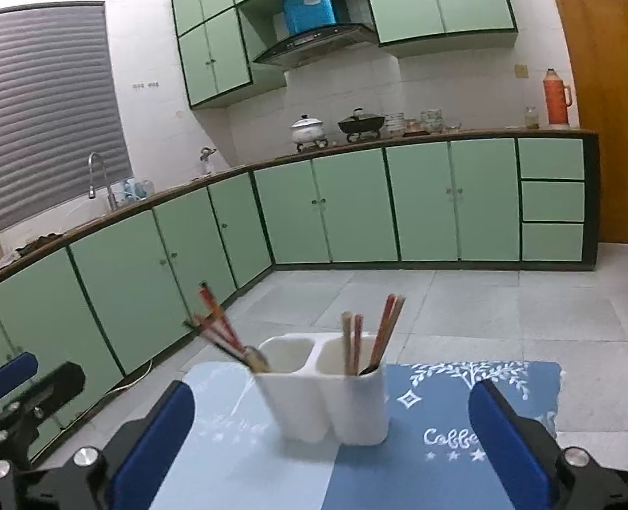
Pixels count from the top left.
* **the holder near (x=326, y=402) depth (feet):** 1.2
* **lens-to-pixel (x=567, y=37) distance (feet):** 4.9
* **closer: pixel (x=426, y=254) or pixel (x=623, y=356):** pixel (x=623, y=356)
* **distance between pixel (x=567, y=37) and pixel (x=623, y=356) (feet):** 6.5
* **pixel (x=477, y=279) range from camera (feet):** 5.8
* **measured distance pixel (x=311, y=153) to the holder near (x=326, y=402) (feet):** 6.2
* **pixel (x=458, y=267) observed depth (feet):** 6.4
